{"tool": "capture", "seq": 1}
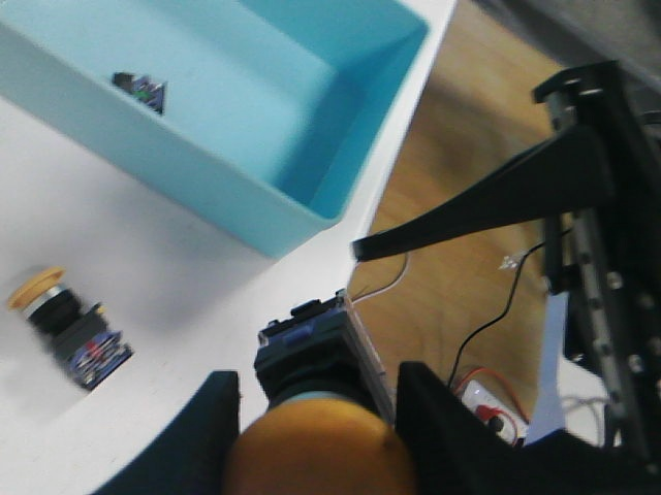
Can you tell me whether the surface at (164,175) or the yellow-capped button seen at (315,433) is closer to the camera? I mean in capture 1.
The yellow-capped button seen at (315,433)

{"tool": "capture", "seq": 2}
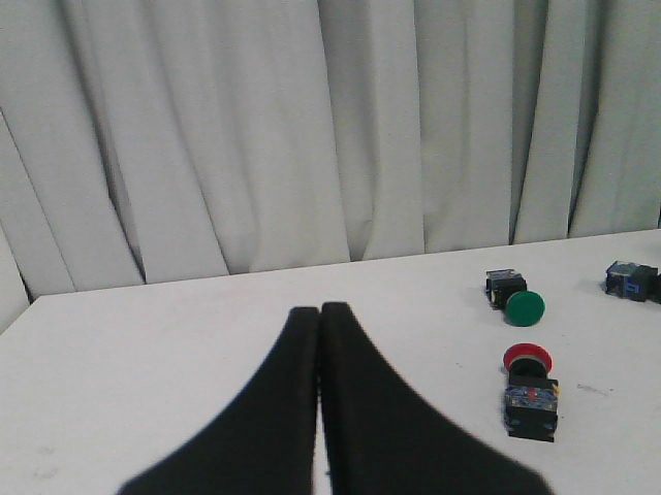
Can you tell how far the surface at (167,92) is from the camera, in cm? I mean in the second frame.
59.2 cm

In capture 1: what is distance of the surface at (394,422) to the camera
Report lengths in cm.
11.2 cm

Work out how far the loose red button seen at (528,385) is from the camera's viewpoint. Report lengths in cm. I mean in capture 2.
39.4 cm

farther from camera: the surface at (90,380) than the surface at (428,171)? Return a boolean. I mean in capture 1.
False

